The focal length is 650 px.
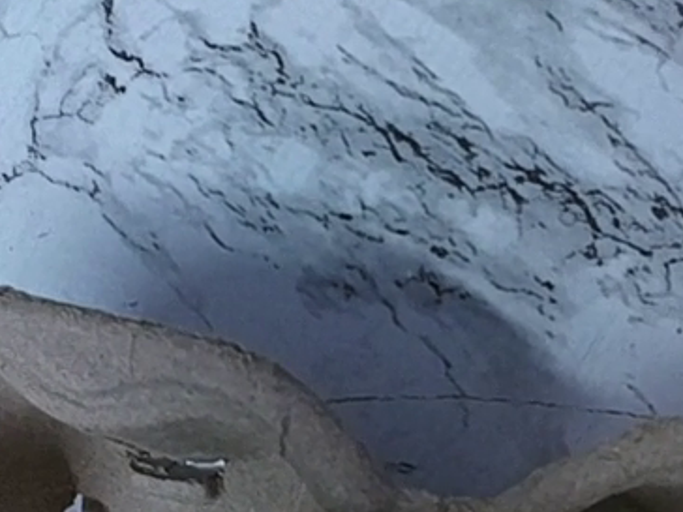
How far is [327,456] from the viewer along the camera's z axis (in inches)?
3.20

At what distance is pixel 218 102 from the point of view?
13.2 cm

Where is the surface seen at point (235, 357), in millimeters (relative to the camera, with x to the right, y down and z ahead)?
(-14, 13, 85)

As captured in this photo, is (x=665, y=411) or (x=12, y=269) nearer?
(x=665, y=411)

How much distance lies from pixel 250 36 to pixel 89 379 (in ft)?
0.260

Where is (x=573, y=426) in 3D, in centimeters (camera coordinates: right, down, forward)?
(4.5, 3.3, 11.7)

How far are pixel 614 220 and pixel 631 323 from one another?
0.067ft

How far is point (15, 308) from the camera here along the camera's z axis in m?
0.090

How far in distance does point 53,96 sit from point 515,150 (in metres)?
0.104

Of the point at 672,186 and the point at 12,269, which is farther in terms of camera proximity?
the point at 12,269

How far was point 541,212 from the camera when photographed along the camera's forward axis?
12.0 centimetres

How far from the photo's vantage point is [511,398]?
0.391 ft

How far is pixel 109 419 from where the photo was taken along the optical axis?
0.291 ft

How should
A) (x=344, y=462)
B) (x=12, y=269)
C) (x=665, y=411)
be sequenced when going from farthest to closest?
(x=12, y=269)
(x=665, y=411)
(x=344, y=462)

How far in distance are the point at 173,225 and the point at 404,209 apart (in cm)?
4.8

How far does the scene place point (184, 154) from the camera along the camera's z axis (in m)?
0.132

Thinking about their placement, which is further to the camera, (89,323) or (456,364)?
(456,364)

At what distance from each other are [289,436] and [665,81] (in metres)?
0.100

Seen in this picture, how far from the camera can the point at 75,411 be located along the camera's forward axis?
8.9 cm

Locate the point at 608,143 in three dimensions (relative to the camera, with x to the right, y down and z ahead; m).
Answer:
(0.052, -0.023, 0.119)

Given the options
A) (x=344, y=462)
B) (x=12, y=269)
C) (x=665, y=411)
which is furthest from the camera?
(x=12, y=269)

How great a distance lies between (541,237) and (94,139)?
0.097 metres

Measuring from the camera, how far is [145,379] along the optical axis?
0.284 ft
